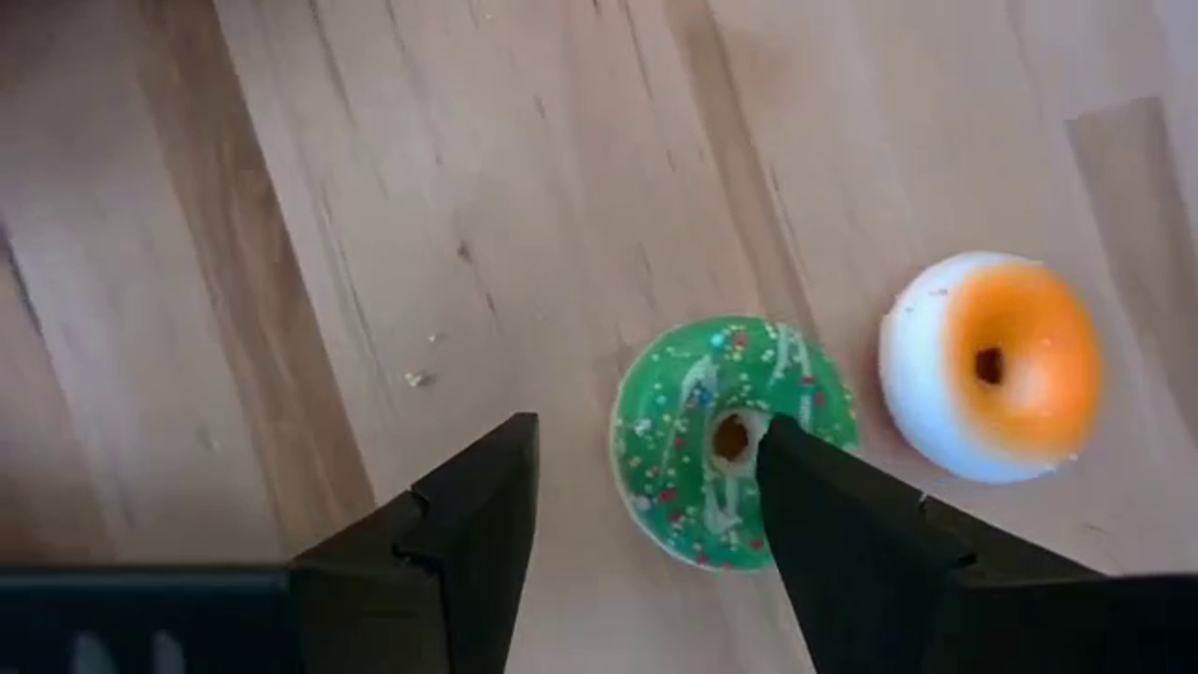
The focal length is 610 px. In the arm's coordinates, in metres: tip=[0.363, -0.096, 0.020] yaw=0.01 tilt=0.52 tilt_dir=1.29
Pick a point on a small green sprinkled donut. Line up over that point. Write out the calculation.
Small green sprinkled donut: at (721, 440)
Where the gripper would land: (659, 448)
Gap right in the picture: about 0.009 m
Gap up in the picture: about 0.002 m
Picture right, in the arm's axes = (cos(yaw), sin(yaw)) = (cos(0.01), sin(0.01)) = (1.000, 0.010)
Picture up, in the arm's axes = (-sin(yaw), cos(yaw)) = (-0.010, 1.000)
Move = gap right * picture right + gap up * picture up = 0.009 * (1.000, 0.010) + 0.002 * (-0.010, 1.000) = (0.009, 0.002) m
Target = tip + move = (0.363, -0.096) + (0.009, 0.002) = (0.372, -0.094) m
Length of the move = sqrt(0.009^2 + 0.002^2) = 0.009 m
Lined up already (within 0.02 m)? 0.009 < 0.02, so yes
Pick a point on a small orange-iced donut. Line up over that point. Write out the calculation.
Small orange-iced donut: at (991, 366)
Where the gripper would land: (659, 448)
Gap right in the picture: about 0.063 m
Gap up in the picture: about 0.015 m
Picture right, in the arm's axes = (cos(yaw), sin(yaw)) = (cos(0.01), sin(0.01)) = (1.000, 0.010)
Picture up, in the arm's axes = (-sin(yaw), cos(yaw)) = (-0.010, 1.000)
Move = gap right * picture right + gap up * picture up = 0.063 * (1.000, 0.010) + 0.015 * (-0.010, 1.000) = (0.063, 0.016) m
Target = tip + move = (0.363, -0.096) + (0.063, 0.016) = (0.426, -0.080) m
Length of the move = sqrt(0.063^2 + 0.016^2) = 0.065 m
Lined up already (within 0.02 m)? 0.065 >= 0.02, so no
